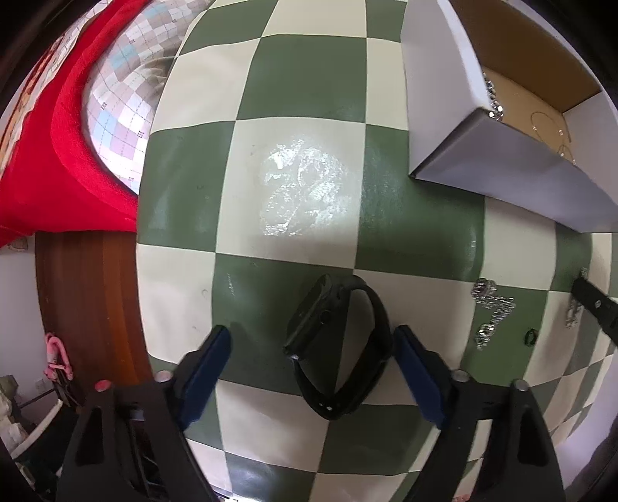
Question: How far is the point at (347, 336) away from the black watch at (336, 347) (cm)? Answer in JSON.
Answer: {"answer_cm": 0.9}

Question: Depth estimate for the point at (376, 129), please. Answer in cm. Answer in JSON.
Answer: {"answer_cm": 11.1}

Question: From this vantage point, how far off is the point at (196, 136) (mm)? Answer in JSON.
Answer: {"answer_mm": 121}

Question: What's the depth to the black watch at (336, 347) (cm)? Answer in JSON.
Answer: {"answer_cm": 12.0}

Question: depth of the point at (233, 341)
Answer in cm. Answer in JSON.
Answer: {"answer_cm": 12.6}

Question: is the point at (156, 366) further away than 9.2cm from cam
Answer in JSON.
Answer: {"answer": true}

